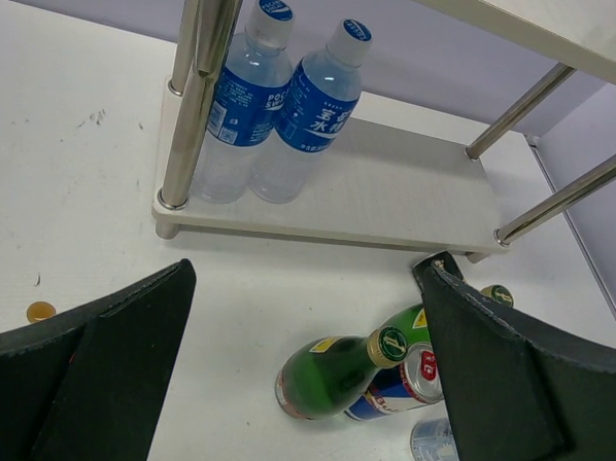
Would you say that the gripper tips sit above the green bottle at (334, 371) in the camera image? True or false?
True
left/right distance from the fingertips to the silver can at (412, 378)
8.2 cm to the right
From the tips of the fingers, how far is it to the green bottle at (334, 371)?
20.6 cm
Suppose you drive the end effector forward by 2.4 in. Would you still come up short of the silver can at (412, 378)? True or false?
False
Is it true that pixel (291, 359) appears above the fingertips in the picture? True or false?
False
